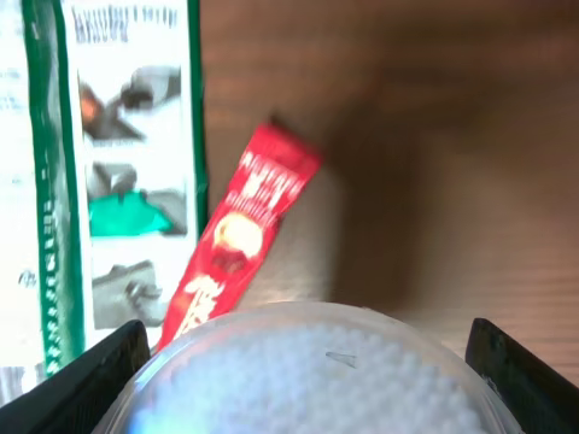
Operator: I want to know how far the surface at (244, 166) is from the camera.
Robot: The surface at (244, 166) sits about 7.1 inches away.
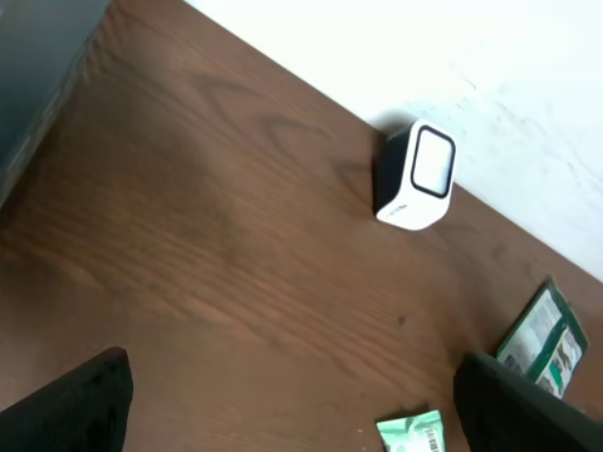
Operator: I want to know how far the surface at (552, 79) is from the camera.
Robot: The surface at (552, 79) sits about 19.5 inches away.
